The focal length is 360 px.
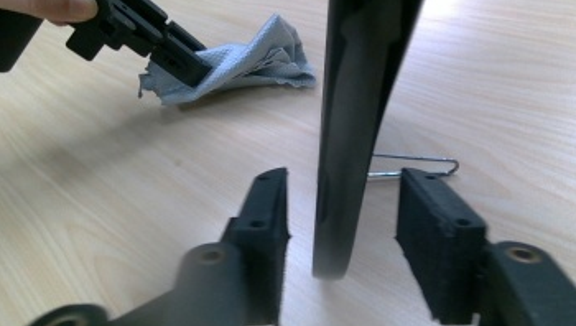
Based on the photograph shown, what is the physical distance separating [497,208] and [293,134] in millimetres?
143

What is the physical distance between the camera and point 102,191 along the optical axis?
26.7 cm

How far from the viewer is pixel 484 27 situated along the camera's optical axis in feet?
1.015

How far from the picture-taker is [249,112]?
0.294 metres

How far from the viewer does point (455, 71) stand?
278 millimetres

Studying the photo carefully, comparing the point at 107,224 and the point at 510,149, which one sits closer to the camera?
the point at 510,149

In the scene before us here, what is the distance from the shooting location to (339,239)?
113 mm

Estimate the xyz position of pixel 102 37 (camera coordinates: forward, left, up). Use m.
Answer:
(0.236, 0.117, 0.080)

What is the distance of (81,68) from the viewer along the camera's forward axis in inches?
15.85

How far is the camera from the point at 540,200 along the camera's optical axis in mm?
191

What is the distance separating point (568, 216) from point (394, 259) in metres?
0.098

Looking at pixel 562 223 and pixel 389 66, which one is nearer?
pixel 389 66

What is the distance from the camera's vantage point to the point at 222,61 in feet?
0.932

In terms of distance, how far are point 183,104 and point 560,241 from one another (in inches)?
11.33

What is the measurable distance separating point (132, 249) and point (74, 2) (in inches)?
5.80

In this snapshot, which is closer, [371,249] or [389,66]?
[389,66]

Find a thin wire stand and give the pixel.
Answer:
(423,163)

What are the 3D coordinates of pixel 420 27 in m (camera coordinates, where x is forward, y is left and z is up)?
(0.329, -0.124, 0.126)
